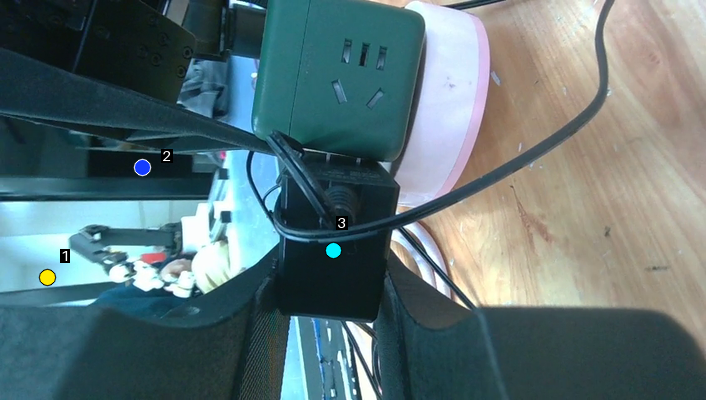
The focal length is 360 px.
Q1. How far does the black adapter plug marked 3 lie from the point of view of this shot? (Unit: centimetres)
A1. 9.8cm

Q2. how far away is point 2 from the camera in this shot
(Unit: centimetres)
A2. 435.6cm

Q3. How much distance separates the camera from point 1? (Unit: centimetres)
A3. 336.1cm

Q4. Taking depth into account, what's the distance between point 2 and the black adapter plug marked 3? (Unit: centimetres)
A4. 496.7cm

